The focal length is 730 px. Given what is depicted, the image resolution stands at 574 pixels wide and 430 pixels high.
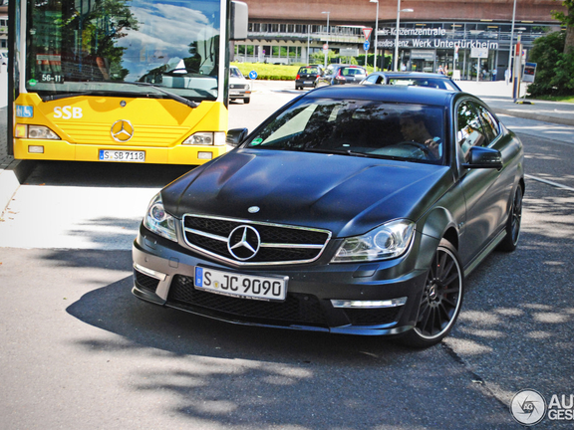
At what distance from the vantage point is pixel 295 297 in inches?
150

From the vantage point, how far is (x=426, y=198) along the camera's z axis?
4.17 m

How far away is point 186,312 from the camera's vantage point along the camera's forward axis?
4.24 meters

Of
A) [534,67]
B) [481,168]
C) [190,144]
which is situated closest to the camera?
[481,168]

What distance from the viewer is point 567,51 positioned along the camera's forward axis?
1356 inches

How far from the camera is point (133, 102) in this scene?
910 centimetres

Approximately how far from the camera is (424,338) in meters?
4.09

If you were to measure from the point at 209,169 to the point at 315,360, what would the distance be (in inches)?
58.4

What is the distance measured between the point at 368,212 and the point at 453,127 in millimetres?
1455

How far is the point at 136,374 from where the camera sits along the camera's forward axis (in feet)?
12.0

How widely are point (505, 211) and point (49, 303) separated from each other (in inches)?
145

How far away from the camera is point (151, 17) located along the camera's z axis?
9.25m

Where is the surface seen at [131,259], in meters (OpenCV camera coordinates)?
(-1.26, 0.36, 5.86)

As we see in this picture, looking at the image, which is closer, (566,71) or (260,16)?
(566,71)

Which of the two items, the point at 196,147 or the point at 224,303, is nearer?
the point at 224,303

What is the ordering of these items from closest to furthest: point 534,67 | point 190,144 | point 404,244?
point 404,244 → point 190,144 → point 534,67

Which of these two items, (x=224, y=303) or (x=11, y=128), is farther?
(x=11, y=128)

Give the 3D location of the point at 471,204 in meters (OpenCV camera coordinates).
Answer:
(1.24, -0.07, 4.89)

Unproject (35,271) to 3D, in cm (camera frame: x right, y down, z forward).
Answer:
(-191, 43, 551)

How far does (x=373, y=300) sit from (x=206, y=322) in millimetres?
1189

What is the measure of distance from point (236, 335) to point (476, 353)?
1.37 m

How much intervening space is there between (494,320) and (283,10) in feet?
227

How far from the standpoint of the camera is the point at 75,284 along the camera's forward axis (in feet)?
17.1
